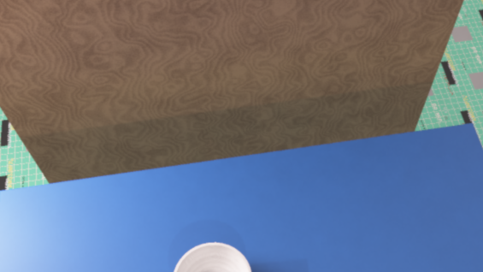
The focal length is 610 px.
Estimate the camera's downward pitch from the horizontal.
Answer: 57°
